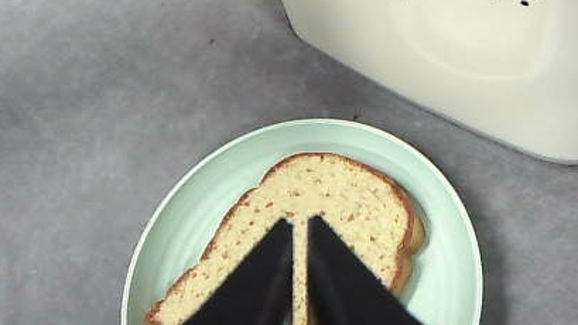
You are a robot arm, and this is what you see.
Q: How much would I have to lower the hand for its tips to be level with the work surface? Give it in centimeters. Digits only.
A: 23.8
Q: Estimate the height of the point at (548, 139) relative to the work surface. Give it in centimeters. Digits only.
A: 3.8
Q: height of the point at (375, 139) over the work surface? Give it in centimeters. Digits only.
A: 2.3
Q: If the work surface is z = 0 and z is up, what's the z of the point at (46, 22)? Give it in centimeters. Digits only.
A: 0.0
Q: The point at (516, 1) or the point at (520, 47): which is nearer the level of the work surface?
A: point at (520, 47)
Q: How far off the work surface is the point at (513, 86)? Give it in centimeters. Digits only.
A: 7.8
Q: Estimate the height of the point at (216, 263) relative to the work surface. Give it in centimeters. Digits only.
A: 2.0
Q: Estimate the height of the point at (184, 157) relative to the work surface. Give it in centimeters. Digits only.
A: 0.0
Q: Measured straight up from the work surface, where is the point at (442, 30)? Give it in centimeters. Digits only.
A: 10.3
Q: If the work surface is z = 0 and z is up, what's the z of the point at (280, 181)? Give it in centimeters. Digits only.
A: 2.1
